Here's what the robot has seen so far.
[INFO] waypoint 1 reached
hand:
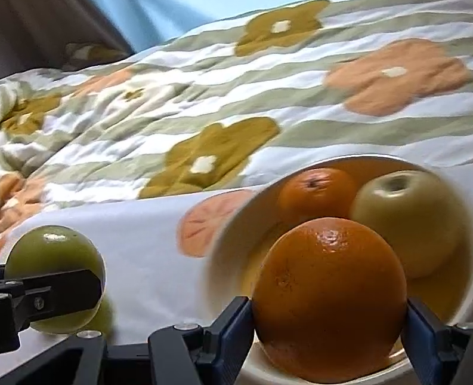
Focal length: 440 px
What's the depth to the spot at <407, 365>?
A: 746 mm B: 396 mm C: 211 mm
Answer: C
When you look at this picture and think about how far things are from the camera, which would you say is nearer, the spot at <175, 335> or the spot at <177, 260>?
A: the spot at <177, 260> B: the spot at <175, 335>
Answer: B
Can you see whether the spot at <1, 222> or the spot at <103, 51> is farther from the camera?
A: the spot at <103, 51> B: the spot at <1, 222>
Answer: A
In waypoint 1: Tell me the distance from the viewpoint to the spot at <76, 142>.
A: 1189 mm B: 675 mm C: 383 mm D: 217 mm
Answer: A
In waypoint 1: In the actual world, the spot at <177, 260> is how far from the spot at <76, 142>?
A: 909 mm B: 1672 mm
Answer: A
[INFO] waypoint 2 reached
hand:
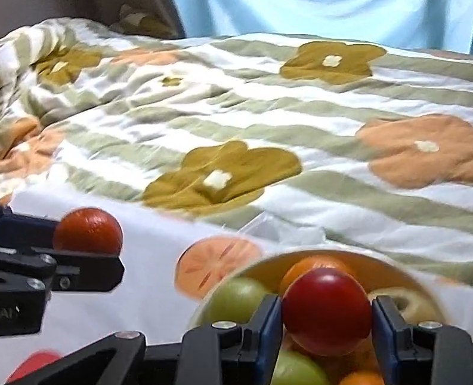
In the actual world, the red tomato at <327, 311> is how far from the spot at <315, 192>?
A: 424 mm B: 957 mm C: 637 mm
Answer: C
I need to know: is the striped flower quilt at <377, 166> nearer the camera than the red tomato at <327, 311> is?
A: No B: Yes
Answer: A
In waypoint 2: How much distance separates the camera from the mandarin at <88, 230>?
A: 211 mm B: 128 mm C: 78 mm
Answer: A
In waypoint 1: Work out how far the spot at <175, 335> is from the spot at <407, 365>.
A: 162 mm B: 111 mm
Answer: A
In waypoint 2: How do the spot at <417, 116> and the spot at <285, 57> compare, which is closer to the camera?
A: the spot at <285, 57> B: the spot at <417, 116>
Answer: B
